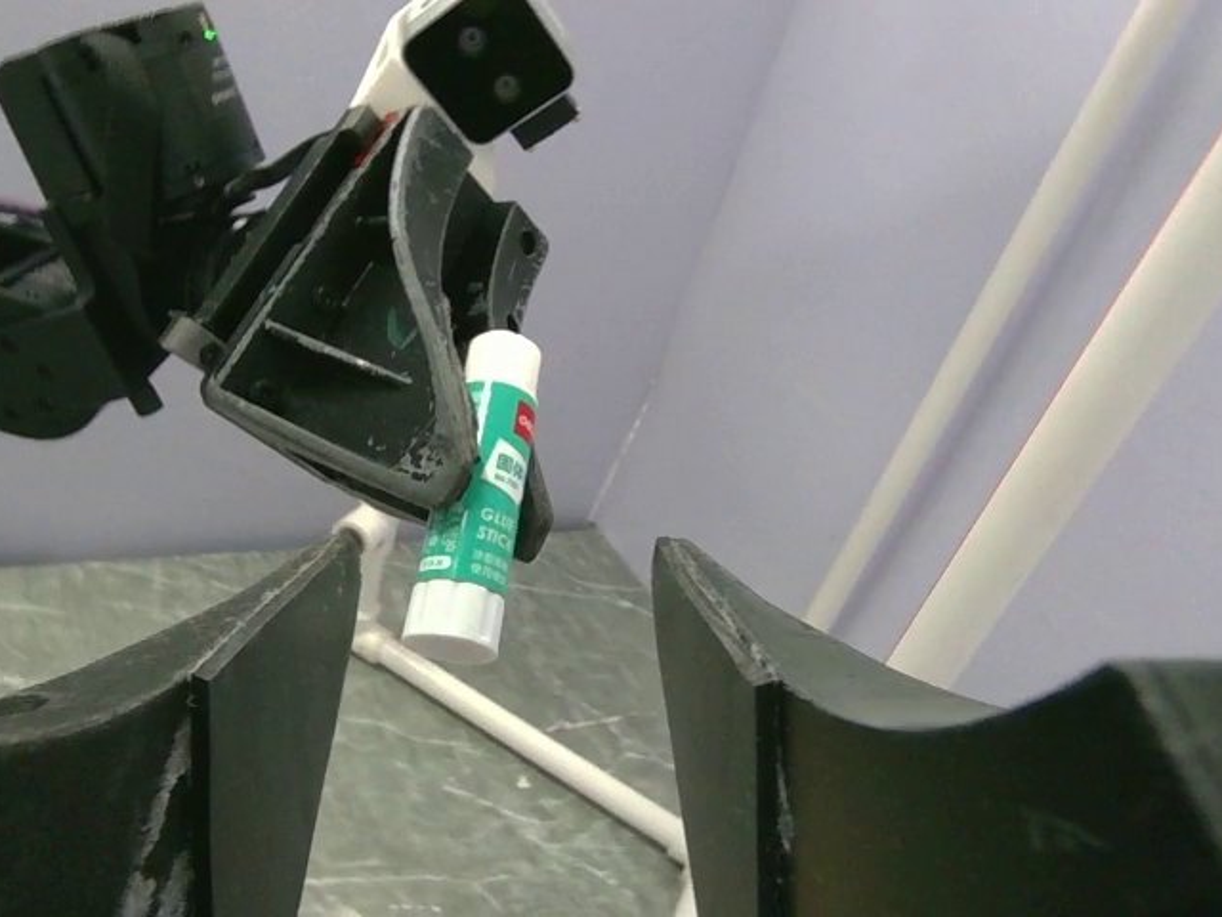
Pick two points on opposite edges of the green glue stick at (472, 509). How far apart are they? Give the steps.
Physical size ≈ 7.6 cm
Opposite edges: (446, 661), (503, 331)
Size in the image = √((503 − 446)² + (661 − 331)²) = 335 px
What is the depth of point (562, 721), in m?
0.773
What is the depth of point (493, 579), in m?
0.171
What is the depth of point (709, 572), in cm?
12.1
